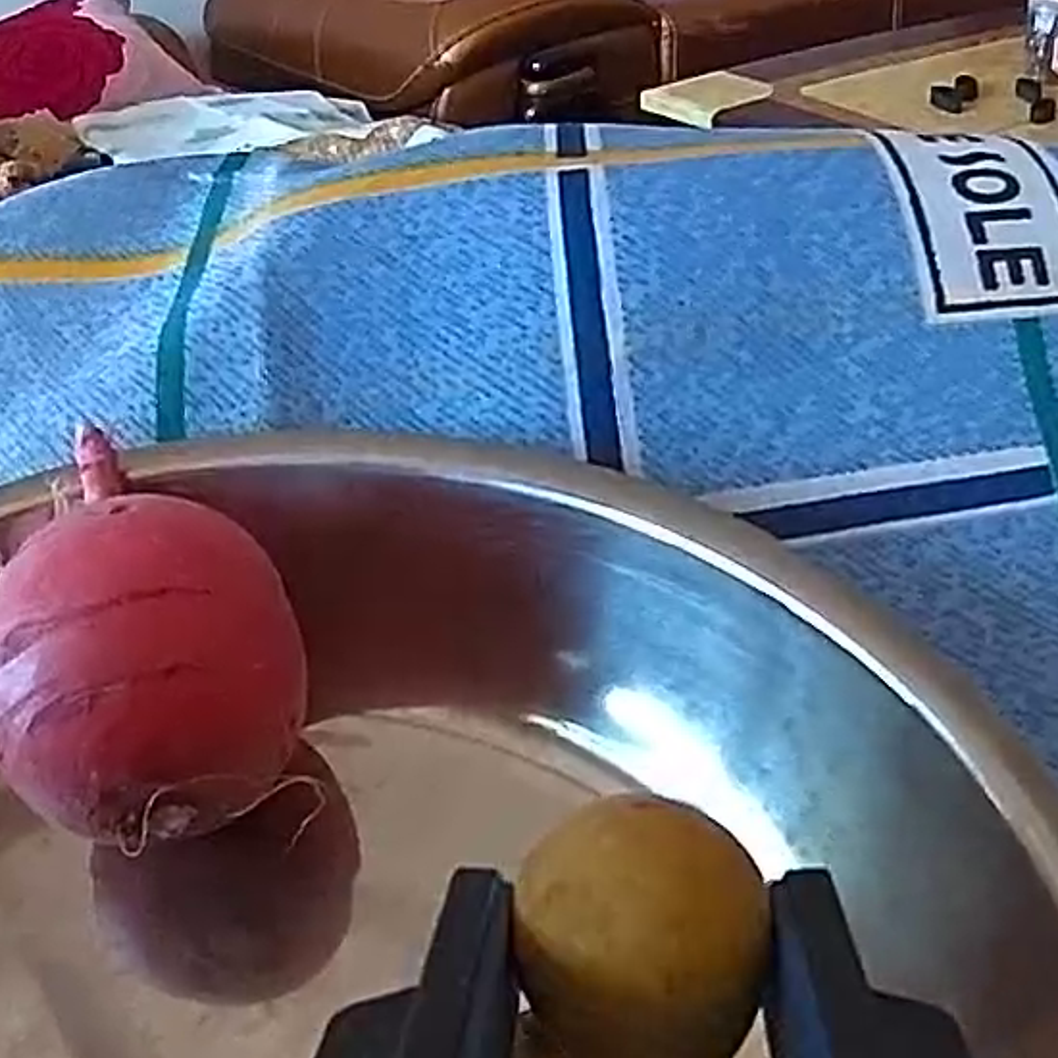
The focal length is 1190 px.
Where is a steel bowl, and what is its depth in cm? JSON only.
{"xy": [524, 635], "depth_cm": 18.0}
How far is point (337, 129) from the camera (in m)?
1.30
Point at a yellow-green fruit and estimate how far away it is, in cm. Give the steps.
Position in the image: (641, 905)
Edge pixels: (514, 941), (768, 941)
Apparent span = 768 - 514 = 254 px
Actual span ~ 2.4 cm
Depth = focal length * actual span / apparent span = 1190 * 2.4 / 254 = 11.2 cm
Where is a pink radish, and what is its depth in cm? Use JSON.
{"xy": [139, 653], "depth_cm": 14.8}
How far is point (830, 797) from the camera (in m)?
0.15
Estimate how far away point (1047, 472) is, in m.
0.20
